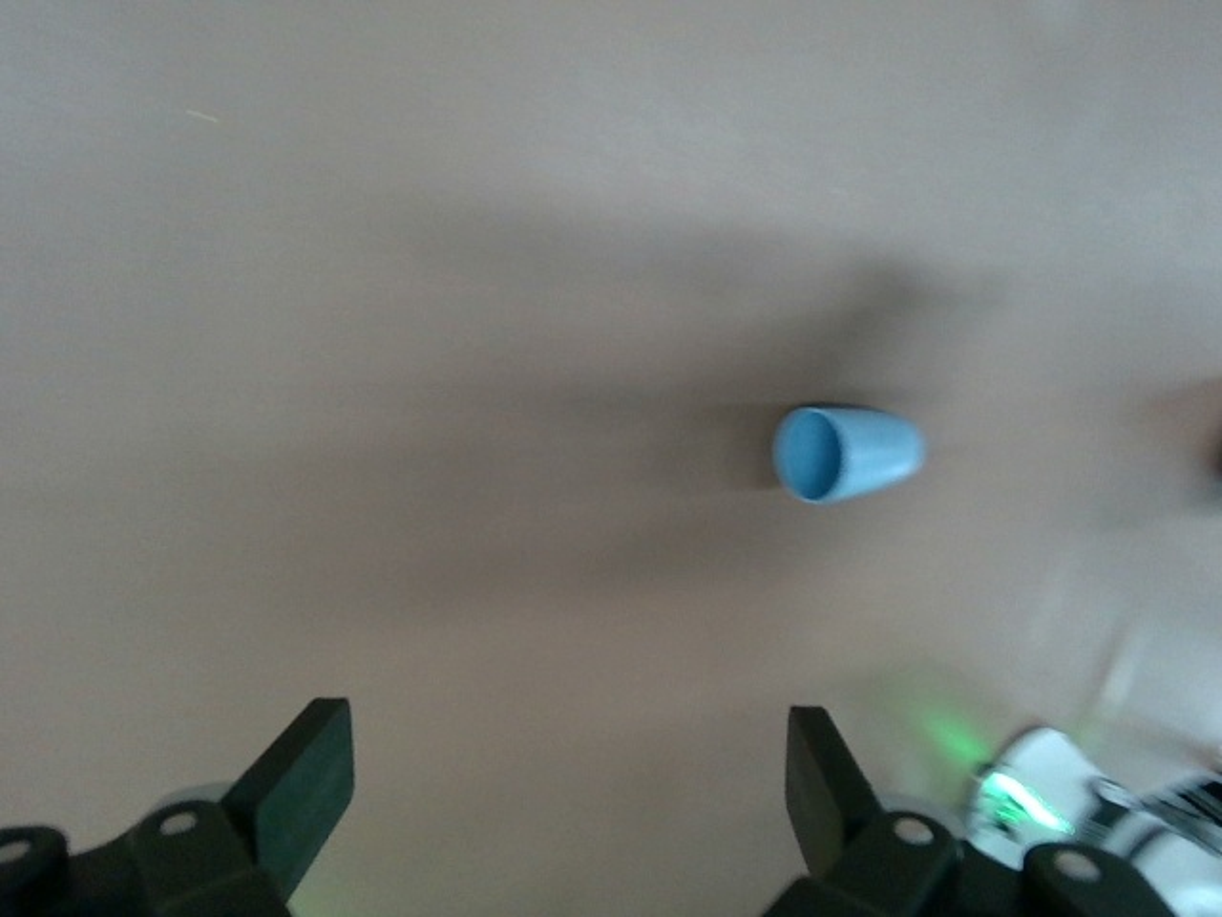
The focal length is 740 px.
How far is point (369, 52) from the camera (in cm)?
41.1
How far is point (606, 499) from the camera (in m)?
0.585
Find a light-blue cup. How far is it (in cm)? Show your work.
Location: (833, 453)
Edge pixels: (774, 455), (923, 455)
Size in the image = 923 − 774 = 149 px
True size ≈ 13.2 cm
Distance = focal length × true size / size in the image = 740 × 13.2 / 149 = 65.6 cm
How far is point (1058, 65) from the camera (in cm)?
62.0
